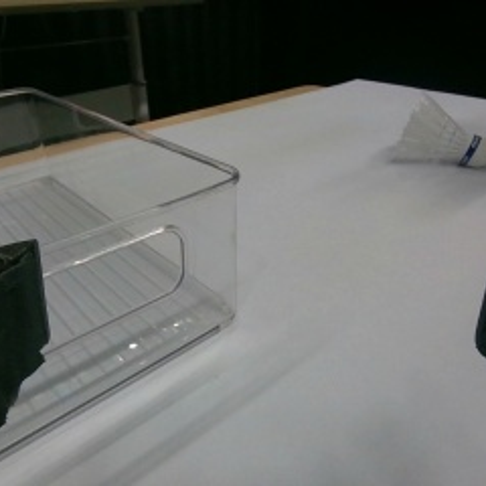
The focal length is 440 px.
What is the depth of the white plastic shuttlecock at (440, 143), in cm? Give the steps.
True size ≈ 7.2 cm
Edges: (408, 124), (479, 167)
Size in the image = √((479 − 408)² + (167 − 124)²) = 83 px
Distance = focal length × true size ÷ size in the image = 440 × 7.2 ÷ 83 = 38.2 cm
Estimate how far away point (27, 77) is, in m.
1.71
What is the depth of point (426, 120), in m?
0.38
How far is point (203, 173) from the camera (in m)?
0.20
